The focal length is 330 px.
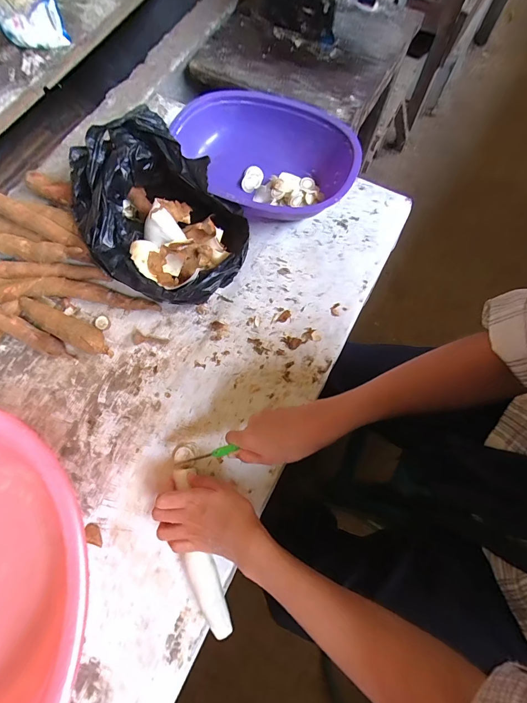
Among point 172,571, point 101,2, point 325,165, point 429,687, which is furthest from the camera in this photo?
point 101,2

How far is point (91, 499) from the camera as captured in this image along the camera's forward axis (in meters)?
0.432

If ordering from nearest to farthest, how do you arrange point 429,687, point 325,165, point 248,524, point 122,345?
point 429,687, point 248,524, point 122,345, point 325,165

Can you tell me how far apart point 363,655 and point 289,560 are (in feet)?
0.279

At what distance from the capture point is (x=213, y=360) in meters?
0.485

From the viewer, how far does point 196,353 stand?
0.491 m

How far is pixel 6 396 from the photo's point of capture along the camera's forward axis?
474 mm

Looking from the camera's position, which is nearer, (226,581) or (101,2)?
(226,581)

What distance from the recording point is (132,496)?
0.432m

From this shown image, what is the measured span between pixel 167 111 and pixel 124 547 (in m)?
0.735

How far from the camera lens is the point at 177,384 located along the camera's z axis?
0.474m

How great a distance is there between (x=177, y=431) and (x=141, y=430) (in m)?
0.052

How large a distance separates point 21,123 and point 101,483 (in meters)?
1.535

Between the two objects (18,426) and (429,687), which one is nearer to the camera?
(429,687)

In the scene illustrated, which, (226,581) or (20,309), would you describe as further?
(20,309)

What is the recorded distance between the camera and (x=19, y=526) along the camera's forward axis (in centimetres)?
40.8

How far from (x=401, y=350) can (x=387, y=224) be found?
211 millimetres

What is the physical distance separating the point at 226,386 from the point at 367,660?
0.310 metres

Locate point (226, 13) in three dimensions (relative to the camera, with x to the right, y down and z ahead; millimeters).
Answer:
(-80, -713, 684)

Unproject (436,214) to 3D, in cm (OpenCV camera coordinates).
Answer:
(71.0, -56.8, 139.8)

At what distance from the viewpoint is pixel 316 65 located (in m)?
0.637

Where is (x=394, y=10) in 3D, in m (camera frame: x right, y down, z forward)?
(0.270, -0.707, 0.689)

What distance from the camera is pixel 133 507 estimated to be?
1.407ft
